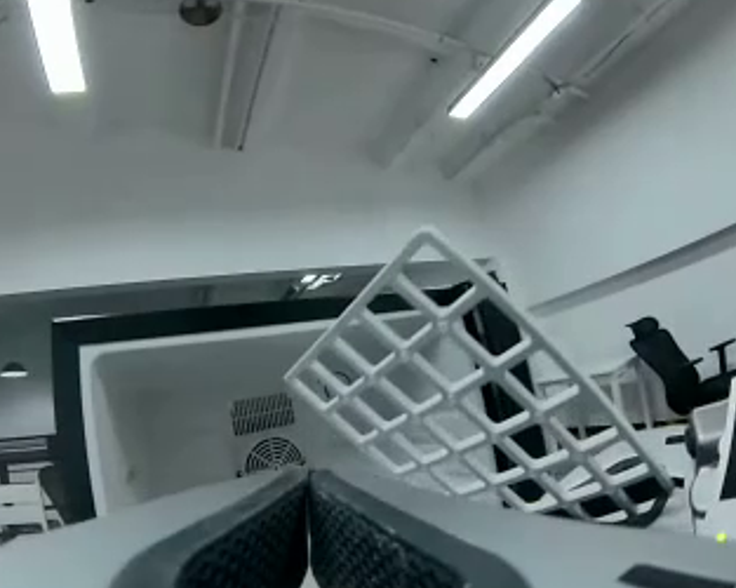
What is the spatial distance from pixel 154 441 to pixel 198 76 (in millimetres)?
2799

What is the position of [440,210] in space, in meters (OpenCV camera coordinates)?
(0.828, -0.933, 3.983)

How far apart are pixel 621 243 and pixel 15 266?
4.98m

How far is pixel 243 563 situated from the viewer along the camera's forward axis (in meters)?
0.07

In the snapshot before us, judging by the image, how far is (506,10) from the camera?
224.1cm

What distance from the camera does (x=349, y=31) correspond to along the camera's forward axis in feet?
7.33

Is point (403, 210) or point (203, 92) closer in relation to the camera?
point (203, 92)

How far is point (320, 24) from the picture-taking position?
2119 millimetres

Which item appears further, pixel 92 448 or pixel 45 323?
pixel 45 323

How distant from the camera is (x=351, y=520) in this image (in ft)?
0.27

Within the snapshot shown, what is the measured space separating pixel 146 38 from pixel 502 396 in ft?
9.16

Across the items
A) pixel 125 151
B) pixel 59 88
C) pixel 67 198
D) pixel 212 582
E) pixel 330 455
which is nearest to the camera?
pixel 212 582

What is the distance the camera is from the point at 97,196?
2.20m

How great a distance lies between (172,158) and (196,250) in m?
0.86

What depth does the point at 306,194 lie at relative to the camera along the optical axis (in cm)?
316.5

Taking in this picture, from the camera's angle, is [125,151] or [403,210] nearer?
[125,151]

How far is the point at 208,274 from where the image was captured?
8.351 feet

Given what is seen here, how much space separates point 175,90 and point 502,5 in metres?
2.54

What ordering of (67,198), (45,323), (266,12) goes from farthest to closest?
(45,323), (67,198), (266,12)

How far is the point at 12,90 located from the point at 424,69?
3251mm

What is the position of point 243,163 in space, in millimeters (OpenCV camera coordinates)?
(-1075, -1175, 2911)

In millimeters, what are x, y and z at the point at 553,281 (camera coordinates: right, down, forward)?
(1976, -140, 3681)

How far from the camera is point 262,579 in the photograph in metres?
0.07
